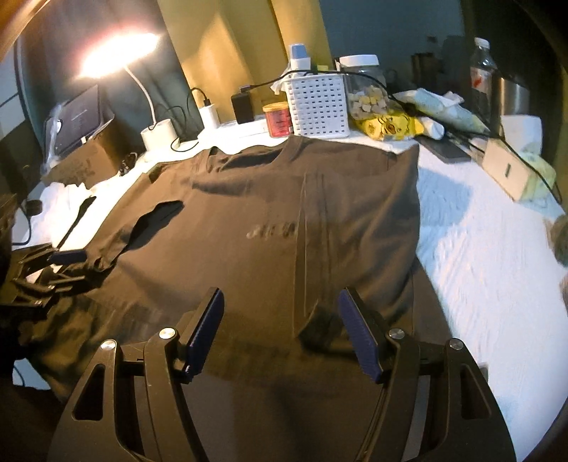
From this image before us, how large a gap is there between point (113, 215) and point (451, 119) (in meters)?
0.580

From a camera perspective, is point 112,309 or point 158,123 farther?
point 158,123

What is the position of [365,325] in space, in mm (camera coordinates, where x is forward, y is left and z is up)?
(78, -34, -38)

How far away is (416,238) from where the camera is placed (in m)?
0.152

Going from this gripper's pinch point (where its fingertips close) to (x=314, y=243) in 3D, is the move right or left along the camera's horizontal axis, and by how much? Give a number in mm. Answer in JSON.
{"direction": "right", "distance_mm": 26}

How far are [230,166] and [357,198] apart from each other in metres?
0.204

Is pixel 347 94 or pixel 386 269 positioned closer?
pixel 386 269

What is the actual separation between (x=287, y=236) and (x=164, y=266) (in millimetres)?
127

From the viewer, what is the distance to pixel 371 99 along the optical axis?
0.285m

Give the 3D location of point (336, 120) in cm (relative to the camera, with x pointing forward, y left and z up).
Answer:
(32.0, -9.0, 18.4)

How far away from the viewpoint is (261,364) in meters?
0.118

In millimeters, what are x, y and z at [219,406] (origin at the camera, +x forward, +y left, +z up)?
(100, 39, -109)

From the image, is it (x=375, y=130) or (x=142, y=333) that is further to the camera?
(x=375, y=130)

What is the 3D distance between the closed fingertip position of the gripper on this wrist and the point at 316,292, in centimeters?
3.1

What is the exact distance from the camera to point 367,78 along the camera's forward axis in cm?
25.9

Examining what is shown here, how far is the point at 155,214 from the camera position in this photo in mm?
259

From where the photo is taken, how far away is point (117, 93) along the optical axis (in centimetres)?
37.4

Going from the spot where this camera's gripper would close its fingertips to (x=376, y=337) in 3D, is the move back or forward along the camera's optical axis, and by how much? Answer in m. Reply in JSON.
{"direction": "back", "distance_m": 0.059}

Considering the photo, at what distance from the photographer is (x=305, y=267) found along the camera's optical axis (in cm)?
16.6

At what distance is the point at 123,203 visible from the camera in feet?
0.974

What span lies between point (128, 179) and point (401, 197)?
1.741 feet

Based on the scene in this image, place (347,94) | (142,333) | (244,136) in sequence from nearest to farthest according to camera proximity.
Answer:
(142,333) < (347,94) < (244,136)

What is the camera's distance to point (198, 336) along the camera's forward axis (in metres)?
0.074

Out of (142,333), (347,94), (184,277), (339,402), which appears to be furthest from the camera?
(347,94)

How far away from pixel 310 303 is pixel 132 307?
0.163 m

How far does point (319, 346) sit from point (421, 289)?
8.0 cm

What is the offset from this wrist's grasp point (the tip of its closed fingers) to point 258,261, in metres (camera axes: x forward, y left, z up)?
(0.053, 0.021, 0.012)
